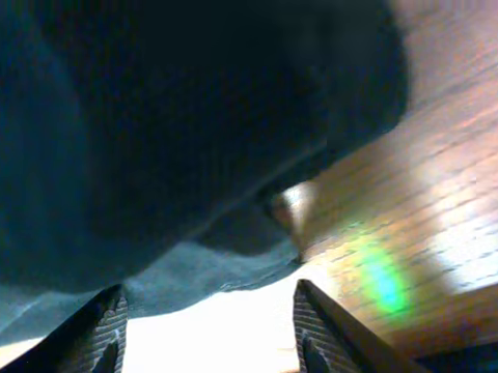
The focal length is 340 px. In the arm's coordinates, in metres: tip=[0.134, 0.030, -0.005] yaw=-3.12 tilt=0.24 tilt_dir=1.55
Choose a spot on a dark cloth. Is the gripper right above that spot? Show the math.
Dark cloth: pixel (101, 125)
Where the gripper would land: (207, 282)
Error right in the image ~ -0.021 m
Error up in the image ~ 0.053 m
Image right, in the arm's axes = (cos(yaw), sin(yaw)) = (cos(-3.12), sin(-3.12)) = (-1.000, -0.022)
Image up, in the arm's axes = (-sin(yaw), cos(yaw)) = (0.022, -1.000)
Move = error right * image right + error up * image up = -0.021 * (-1.000, -0.022) + 0.053 * (0.022, -1.000) = (0.022, -0.053) m
New position = tip + move = (0.134, 0.030) + (0.022, -0.053) = (0.156, -0.023) m
Distance to move = sqrt(0.022**2 + (-0.053)**2) = 0.057 m
Lined up (within 0.02 m)? 0.057 >= 0.02, so no
